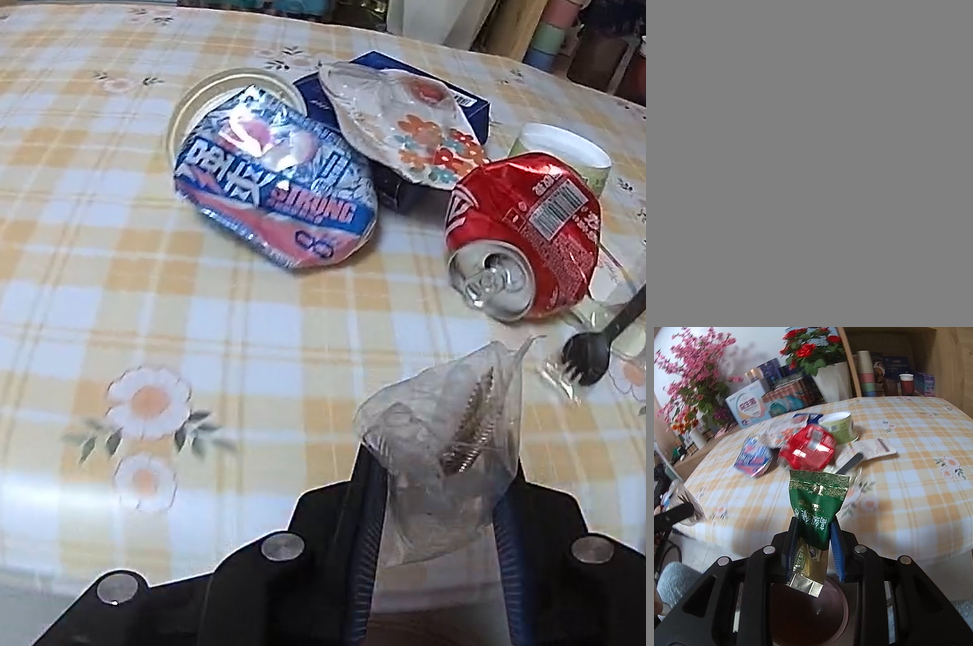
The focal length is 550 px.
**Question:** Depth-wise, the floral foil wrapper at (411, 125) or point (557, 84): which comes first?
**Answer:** the floral foil wrapper at (411, 125)

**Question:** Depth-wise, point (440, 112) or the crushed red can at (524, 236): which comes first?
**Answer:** the crushed red can at (524, 236)

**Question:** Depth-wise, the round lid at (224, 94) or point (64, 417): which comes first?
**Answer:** point (64, 417)

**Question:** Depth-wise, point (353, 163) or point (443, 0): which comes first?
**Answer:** point (353, 163)

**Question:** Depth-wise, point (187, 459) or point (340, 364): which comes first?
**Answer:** point (187, 459)

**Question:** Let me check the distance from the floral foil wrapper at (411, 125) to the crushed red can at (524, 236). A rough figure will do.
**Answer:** roughly 5 inches

